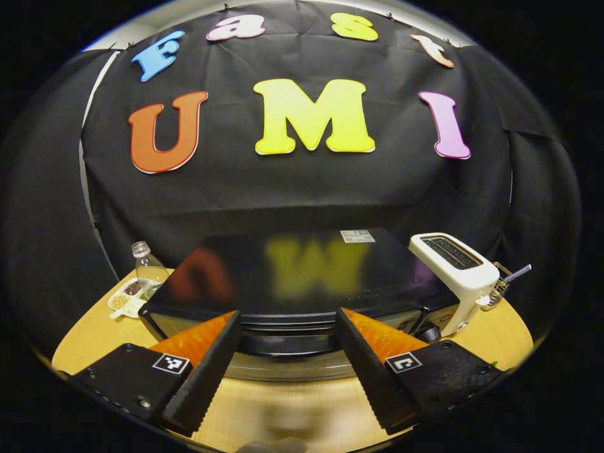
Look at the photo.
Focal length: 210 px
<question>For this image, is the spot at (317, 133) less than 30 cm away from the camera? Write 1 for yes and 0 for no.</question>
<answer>0</answer>
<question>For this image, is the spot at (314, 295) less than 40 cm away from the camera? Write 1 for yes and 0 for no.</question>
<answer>1</answer>
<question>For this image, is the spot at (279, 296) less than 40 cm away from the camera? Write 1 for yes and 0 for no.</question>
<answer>1</answer>
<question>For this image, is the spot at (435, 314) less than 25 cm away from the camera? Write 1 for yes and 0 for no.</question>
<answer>1</answer>
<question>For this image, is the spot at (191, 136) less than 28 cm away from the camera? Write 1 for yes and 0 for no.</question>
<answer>0</answer>
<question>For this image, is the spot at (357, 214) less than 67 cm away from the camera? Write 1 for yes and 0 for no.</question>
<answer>1</answer>
